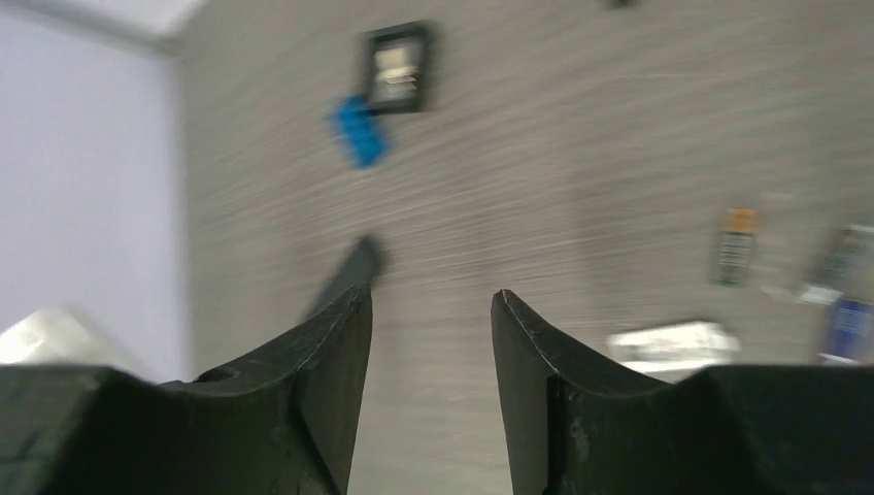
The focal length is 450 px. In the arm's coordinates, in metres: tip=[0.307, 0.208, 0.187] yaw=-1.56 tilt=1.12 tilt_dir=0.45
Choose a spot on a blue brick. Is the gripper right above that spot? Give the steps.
Blue brick: pixel (359, 131)
Spot straight below the gripper: (614, 291)
Error right in the image ~ -0.208 m
Error up in the image ~ 0.140 m
Image right, in the arm's axes = (cos(yaw), sin(yaw)) = (cos(-1.56), sin(-1.56)) = (0.011, -1.000)
Image up, in the arm's axes = (-sin(yaw), cos(yaw)) = (1.000, 0.011)
Move = error right * image right + error up * image up = -0.208 * (0.011, -1.000) + 0.140 * (1.000, 0.011) = (0.138, 0.210) m
Goal = tip + move = (0.307, 0.208) + (0.138, 0.210) = (0.445, 0.418) m
Distance to move = sqrt(0.138**2 + 0.210**2) = 0.251 m
Lined up (within 0.02 m)? 0.251 >= 0.02, so no
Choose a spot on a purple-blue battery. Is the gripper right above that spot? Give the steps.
Purple-blue battery: pixel (847, 339)
Spot straight below the gripper: (614, 291)
Error right in the image ~ 0.107 m
Error up in the image ~ -0.020 m
Image right, in the arm's axes = (cos(yaw), sin(yaw)) = (cos(-1.56), sin(-1.56)) = (0.011, -1.000)
Image up, in the arm's axes = (-sin(yaw), cos(yaw)) = (1.000, 0.011)
Move = error right * image right + error up * image up = 0.107 * (0.011, -1.000) + (-0.020) * (1.000, 0.011) = (-0.019, -0.107) m
Goal = tip + move = (0.307, 0.208) + (-0.019, -0.107) = (0.288, 0.101) m
Distance to move = sqrt((-0.019)**2 + (-0.107)**2) = 0.109 m
Lined up (within 0.02 m)? 0.109 >= 0.02, so no
